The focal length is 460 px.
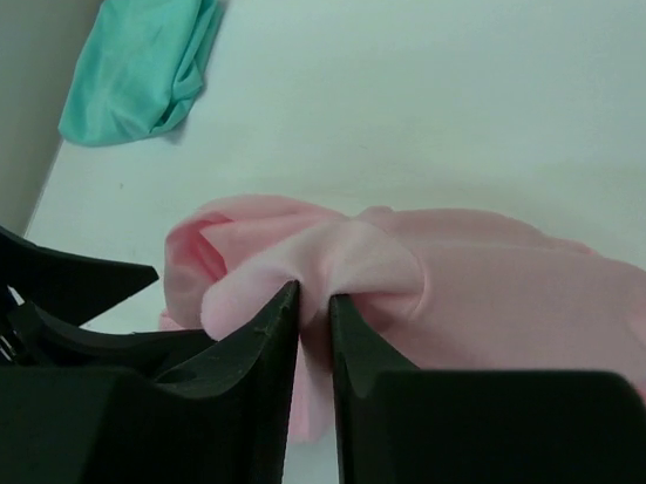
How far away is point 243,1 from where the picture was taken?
22.33 inches

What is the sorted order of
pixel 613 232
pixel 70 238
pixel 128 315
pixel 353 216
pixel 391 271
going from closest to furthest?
pixel 391 271, pixel 613 232, pixel 353 216, pixel 128 315, pixel 70 238

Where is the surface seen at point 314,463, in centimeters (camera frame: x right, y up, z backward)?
(-0.7, -18.2, -37.9)

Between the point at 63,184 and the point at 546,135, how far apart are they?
1.951 ft

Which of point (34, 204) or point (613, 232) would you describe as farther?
point (34, 204)

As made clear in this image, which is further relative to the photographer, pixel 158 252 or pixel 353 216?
pixel 158 252

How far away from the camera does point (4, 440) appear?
0.104 ft

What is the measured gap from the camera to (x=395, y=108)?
433 millimetres

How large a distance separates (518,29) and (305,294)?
37.0cm

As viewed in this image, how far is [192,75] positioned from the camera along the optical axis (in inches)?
21.44

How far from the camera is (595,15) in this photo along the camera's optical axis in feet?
1.225

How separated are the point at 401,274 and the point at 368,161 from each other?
28.3 centimetres

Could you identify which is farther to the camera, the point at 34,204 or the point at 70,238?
the point at 34,204

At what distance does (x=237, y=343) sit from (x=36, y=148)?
0.737 m

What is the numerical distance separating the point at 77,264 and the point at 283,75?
30.9 cm

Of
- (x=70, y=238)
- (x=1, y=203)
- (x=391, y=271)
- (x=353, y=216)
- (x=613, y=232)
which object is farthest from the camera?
(x=1, y=203)

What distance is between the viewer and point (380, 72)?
45.2cm

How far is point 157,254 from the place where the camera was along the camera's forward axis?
51.7 centimetres

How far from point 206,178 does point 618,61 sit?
0.405m

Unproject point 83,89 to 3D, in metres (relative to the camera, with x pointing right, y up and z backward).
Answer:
(-0.328, 0.209, -0.628)

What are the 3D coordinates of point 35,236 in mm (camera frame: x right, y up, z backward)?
(-389, 8, -624)

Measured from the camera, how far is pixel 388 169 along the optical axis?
420 millimetres

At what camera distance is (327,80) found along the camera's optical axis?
0.478 meters
